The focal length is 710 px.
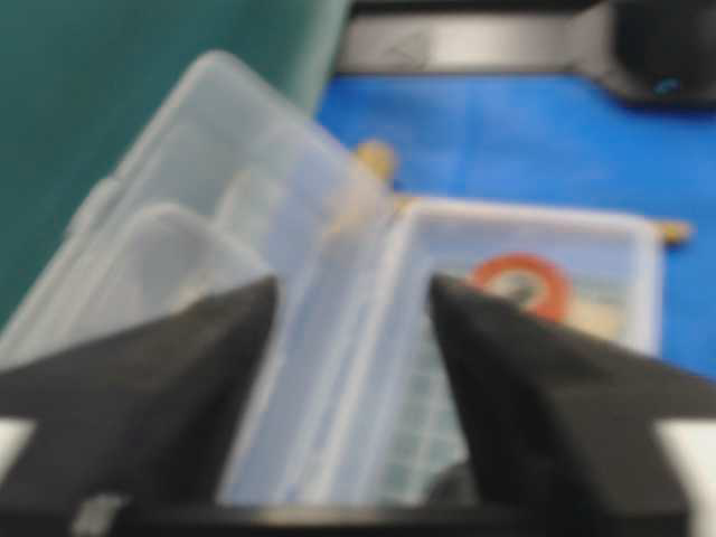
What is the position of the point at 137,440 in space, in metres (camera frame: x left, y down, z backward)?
(0.026, 0.022, -0.089)

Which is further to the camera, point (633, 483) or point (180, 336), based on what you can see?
point (180, 336)

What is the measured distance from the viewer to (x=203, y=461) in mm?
127

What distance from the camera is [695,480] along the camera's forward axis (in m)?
0.072

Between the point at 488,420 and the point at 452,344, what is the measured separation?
2.2cm

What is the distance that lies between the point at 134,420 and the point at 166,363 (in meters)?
0.015

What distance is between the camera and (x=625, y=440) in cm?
7.8

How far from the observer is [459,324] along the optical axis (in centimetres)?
13.7

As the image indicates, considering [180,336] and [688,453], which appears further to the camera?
[180,336]

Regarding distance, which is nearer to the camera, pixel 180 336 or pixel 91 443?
pixel 91 443

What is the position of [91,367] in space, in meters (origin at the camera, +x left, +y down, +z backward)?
(0.035, 0.014, -0.099)

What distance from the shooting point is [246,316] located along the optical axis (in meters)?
0.139

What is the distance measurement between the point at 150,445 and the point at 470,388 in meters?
0.066

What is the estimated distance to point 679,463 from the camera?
0.074 m

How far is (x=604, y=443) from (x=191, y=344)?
6.3cm

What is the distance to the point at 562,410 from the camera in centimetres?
8.8

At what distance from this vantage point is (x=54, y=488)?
0.073 m

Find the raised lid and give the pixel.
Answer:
(203, 203)
